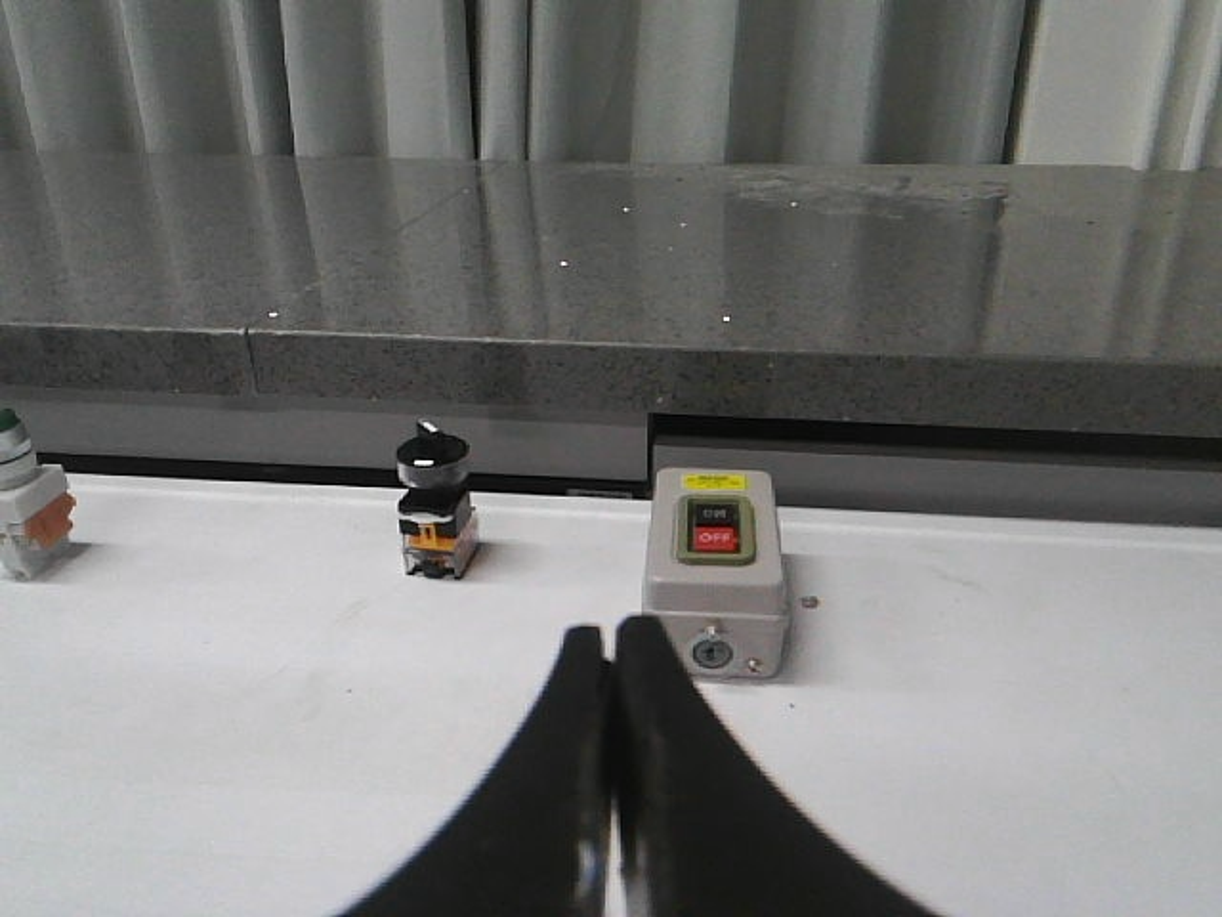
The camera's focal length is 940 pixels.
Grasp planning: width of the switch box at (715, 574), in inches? 2.2in or so.
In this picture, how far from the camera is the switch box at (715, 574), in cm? It's roughly 38.1cm from the lens.
